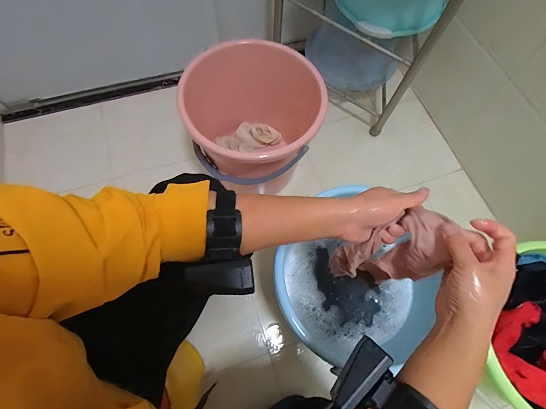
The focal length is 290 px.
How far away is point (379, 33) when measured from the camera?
28.50 inches

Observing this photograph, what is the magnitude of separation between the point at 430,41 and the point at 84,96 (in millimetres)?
1106

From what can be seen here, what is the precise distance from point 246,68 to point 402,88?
426mm

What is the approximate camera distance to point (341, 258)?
1.410ft

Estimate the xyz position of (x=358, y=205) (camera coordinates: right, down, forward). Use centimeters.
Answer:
(9.5, 0.1, 31.9)

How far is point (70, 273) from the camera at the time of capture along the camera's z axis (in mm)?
203

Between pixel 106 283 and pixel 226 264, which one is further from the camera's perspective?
pixel 226 264

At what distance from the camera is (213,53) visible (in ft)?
2.218

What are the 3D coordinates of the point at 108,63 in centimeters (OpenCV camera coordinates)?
(-52.8, -45.3, 92.2)

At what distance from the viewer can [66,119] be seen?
105.2cm

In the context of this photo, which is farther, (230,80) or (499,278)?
(230,80)

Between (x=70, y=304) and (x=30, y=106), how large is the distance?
1.107 metres

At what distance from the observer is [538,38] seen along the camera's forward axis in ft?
2.067

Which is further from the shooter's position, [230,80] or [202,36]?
[202,36]

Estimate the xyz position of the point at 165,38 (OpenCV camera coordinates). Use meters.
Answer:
(-0.340, -0.523, 0.909)

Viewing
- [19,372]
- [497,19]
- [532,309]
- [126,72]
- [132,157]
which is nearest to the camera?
[19,372]

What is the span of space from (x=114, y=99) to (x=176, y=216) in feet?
3.260

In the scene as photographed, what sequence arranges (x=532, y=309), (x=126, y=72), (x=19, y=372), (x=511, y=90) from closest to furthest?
(x=19, y=372) < (x=532, y=309) < (x=511, y=90) < (x=126, y=72)

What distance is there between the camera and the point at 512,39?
661 mm

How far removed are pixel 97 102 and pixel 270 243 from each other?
1.042 m

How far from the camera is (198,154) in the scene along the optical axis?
2.454 ft

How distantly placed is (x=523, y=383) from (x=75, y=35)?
3.973 ft

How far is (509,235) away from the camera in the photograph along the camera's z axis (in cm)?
29.6
